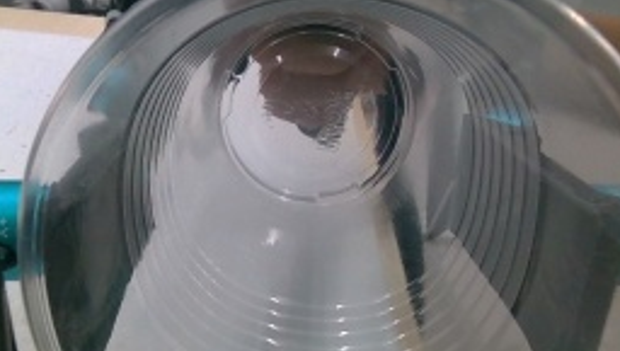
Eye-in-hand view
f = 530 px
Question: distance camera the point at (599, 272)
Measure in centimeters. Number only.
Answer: 8.2

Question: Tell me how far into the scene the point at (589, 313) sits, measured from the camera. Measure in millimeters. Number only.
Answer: 84

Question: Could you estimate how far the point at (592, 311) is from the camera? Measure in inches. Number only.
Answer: 3.3

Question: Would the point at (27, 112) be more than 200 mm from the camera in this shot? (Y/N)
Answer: Y

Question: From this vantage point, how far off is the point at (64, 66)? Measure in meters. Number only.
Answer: 0.434

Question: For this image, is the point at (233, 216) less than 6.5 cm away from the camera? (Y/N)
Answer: N

